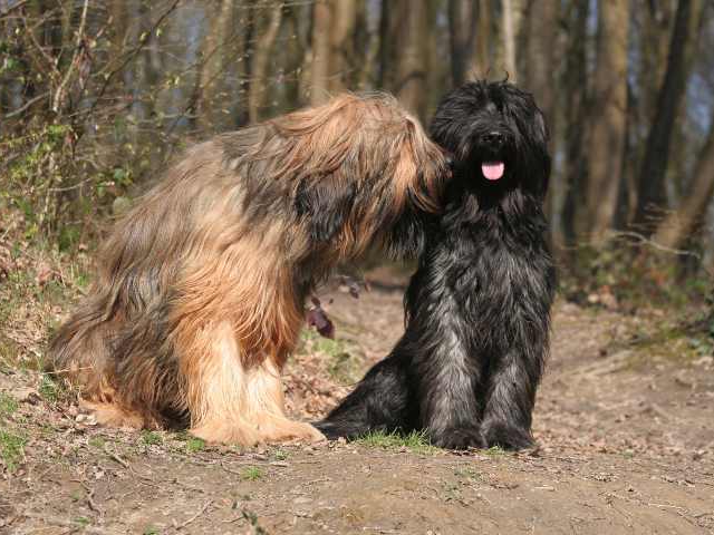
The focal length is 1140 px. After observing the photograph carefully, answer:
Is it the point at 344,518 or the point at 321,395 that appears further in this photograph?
the point at 321,395

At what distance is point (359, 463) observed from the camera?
4.95 m

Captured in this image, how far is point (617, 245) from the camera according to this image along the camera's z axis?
1405 centimetres

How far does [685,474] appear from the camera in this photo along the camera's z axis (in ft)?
19.3

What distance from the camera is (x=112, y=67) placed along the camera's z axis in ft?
25.7

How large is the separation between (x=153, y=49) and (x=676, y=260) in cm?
848

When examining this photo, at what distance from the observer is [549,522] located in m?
4.57

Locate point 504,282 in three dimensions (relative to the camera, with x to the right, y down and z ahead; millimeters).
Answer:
(723, 74, 5572)

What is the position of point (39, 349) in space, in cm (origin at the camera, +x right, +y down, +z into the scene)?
(-173, 45, 620)

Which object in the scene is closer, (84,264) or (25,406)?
(25,406)

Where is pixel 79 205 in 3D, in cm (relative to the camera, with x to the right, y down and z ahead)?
(-192, -43, 787)

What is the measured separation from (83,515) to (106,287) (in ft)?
5.34

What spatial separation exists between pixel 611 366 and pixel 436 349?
513 centimetres

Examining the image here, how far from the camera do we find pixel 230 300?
16.7ft

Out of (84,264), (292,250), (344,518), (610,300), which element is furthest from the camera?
(610,300)

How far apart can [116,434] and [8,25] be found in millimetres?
3493

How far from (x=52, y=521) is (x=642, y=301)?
31.6 ft

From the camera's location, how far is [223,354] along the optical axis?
16.9ft

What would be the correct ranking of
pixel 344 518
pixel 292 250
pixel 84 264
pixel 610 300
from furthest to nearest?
pixel 610 300, pixel 84 264, pixel 292 250, pixel 344 518

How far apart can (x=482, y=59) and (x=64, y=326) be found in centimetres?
1101

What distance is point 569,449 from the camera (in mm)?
6516

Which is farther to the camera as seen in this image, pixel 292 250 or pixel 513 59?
pixel 513 59

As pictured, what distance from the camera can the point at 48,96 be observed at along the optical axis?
309 inches
